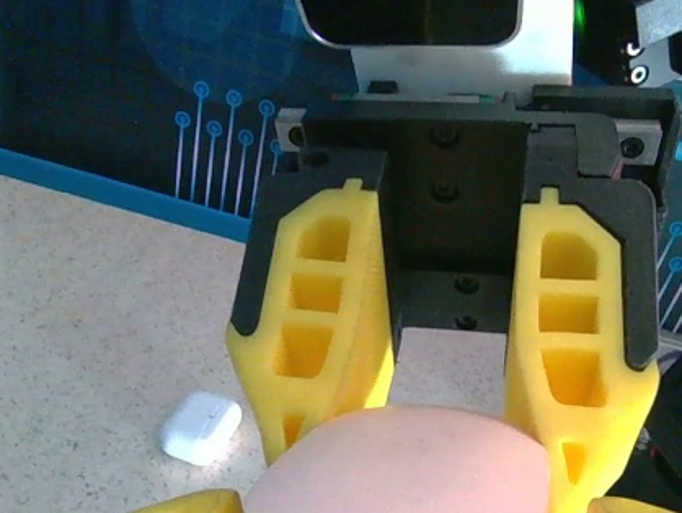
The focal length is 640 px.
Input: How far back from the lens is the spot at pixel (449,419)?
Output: The depth at the spot at pixel (449,419) is 97 mm.
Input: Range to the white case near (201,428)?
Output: The white case near (201,428) appears at a camera distance of 438 mm.
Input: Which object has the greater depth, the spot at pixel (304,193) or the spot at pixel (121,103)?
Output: Between the spot at pixel (121,103) and the spot at pixel (304,193), the one that lies farther from the camera is the spot at pixel (121,103).
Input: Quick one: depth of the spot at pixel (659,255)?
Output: The image puts the spot at pixel (659,255) at a depth of 673 mm.
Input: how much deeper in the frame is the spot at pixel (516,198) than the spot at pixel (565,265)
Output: The camera's distance to the spot at pixel (516,198) is greater than its distance to the spot at pixel (565,265) by 24 mm.
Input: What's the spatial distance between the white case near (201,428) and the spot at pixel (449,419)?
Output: The vector from the white case near (201,428) to the spot at pixel (449,419) has a length of 371 mm.
